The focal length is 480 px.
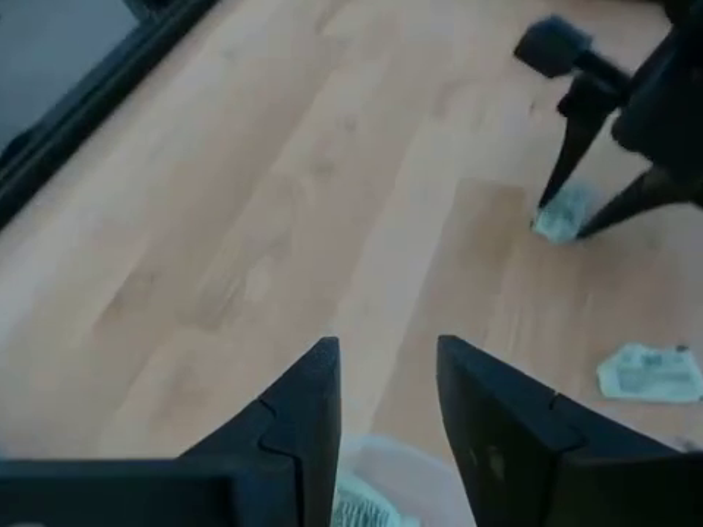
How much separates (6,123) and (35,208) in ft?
6.39

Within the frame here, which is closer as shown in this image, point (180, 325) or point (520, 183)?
point (180, 325)

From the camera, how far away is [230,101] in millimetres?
423

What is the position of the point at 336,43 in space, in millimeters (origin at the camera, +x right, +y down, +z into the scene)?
(-16, -217, 466)

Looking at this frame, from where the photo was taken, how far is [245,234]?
1.130ft

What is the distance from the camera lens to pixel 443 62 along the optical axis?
0.45 m

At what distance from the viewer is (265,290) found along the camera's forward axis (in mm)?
320

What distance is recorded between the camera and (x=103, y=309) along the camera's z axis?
1.028 ft

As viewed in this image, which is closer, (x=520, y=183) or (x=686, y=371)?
(x=686, y=371)

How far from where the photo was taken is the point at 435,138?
15.50 inches

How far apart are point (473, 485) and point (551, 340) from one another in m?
0.24

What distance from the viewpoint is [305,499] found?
6.2 centimetres

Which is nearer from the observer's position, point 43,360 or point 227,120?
point 43,360

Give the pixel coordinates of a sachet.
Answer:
(363,514)

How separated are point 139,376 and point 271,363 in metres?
0.08

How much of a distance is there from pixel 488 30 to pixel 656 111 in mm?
298

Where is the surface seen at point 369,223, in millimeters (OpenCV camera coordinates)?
(13, -29, 349)

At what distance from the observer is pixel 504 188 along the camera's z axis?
36.4 centimetres
